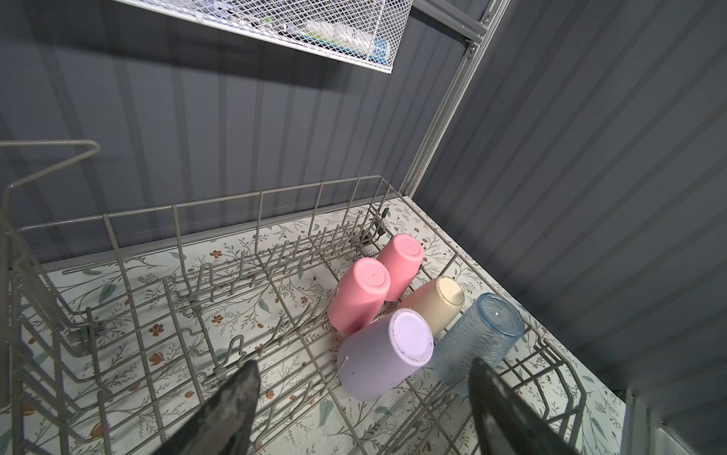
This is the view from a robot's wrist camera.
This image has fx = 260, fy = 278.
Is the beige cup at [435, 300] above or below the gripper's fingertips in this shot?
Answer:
above
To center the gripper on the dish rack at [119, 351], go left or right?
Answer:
left
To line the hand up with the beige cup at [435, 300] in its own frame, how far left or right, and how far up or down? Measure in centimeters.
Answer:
right by 11.2 cm; down by 17.7 cm
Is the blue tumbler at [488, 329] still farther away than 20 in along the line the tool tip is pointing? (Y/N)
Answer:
N
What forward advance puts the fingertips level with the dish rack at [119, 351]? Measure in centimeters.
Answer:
17.0 cm
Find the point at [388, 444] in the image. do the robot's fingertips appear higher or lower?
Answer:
higher
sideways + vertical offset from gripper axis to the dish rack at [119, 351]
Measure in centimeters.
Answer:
left by 31.3 cm; down by 19.4 cm
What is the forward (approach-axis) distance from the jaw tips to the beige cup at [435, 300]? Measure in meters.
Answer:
0.235 m
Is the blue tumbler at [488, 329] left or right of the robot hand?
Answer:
right
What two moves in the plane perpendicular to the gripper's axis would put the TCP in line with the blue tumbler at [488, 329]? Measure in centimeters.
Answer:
right by 16.5 cm; down by 17.0 cm
